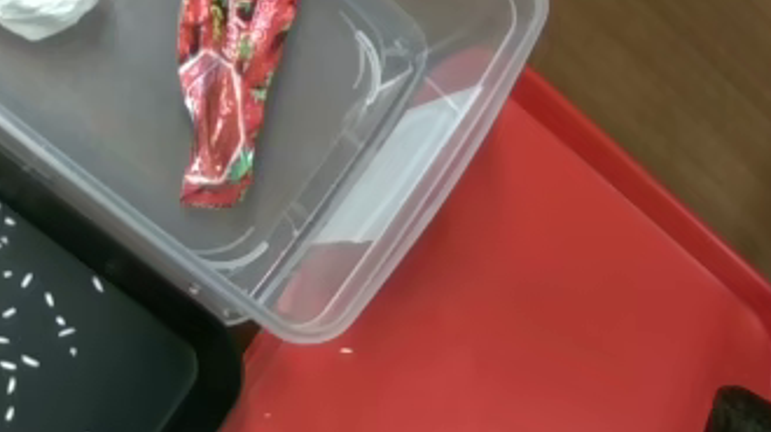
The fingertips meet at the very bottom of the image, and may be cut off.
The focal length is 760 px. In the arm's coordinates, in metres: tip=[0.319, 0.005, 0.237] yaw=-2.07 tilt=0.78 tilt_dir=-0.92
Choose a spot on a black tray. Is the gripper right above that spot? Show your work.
Black tray: pixel (143, 388)
Going straight down, the gripper lands at: (116, 367)
Error right in the image ≈ 0.011 m
Error up in the image ≈ -0.009 m
Image right, in the arm's axes = (cos(yaw), sin(yaw)) = (cos(-2.07), sin(-2.07)) = (-0.479, -0.878)
Image up, in the arm's axes = (-sin(yaw), cos(yaw)) = (0.878, -0.479)
Move = error right × image right + error up × image up = 0.011 × (-0.479, -0.878) + (-0.009) × (0.878, -0.479) = (-0.013, -0.005) m
Goal = tip + move = (0.319, 0.005) + (-0.013, -0.005) = (0.306, 0.000) m
Distance to move = √((-0.013)² + (-0.005)²) = 0.014 m
Lined up (within 0.02 m)? 0.014 < 0.02, so yes
